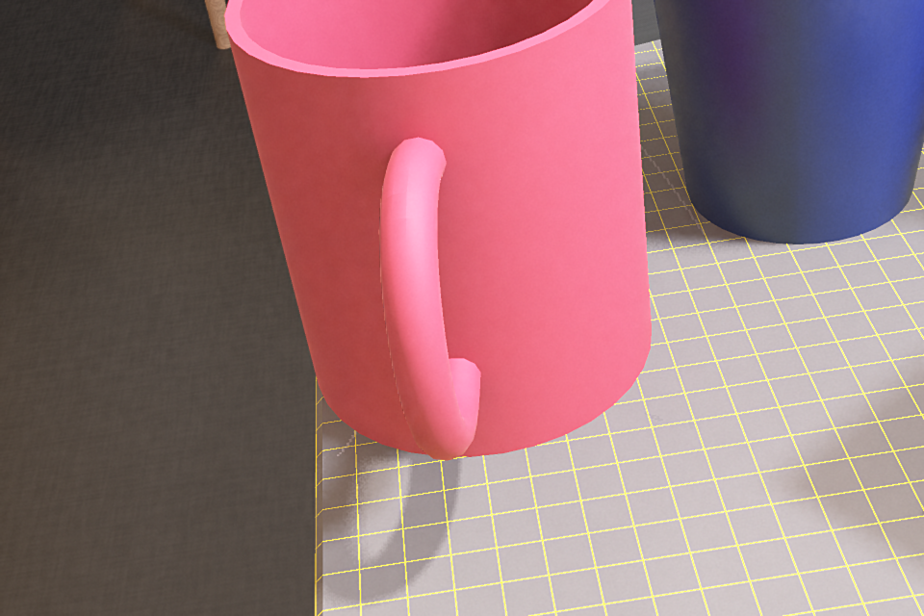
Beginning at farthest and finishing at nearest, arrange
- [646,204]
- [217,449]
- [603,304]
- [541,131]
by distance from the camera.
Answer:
[217,449] > [646,204] > [603,304] > [541,131]

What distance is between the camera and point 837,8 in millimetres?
288

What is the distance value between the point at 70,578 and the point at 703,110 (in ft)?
3.184

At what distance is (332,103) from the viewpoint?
0.791 ft

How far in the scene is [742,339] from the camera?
1.010ft

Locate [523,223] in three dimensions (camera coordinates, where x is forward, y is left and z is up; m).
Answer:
(0.256, -0.012, 0.016)

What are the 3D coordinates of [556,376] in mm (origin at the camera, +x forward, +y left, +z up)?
(280, -20, -14)

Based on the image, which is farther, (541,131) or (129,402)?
(129,402)

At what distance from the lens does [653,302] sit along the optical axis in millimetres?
323

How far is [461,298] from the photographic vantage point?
263 mm

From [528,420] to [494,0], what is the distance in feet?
0.320

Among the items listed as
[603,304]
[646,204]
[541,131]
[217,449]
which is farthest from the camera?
[217,449]

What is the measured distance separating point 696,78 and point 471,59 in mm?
99

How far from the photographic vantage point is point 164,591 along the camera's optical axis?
3.720 feet

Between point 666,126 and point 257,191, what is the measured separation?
1.303 m

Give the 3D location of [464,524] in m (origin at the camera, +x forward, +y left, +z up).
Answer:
(0.273, 0.000, -0.044)

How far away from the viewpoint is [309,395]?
1319mm

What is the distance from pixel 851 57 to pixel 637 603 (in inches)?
5.20

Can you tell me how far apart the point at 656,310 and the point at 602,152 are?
71 mm

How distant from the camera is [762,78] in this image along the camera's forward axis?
30.4 centimetres

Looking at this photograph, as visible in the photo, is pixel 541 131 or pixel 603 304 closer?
pixel 541 131

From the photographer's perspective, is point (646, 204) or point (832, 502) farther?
point (646, 204)

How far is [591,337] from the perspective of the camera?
28.0 cm
